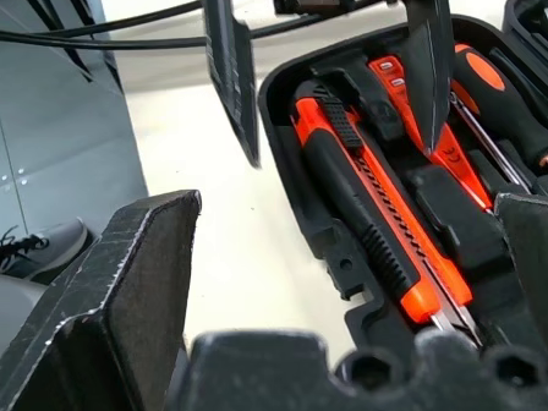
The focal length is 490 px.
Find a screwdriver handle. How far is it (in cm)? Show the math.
Pixel: (485, 89)
Opposite edges: (482, 122), (516, 89)
Size in pixels = sqrt((516 - 482)^2 + (122 - 89)^2) = 47 px
Real size ≈ 2.4 cm
Depth = focal length * real size / size in pixels = 490 * 2.4 / 47 = 25.0 cm
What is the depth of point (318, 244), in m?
0.201
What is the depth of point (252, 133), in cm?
18.0
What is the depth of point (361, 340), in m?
0.172
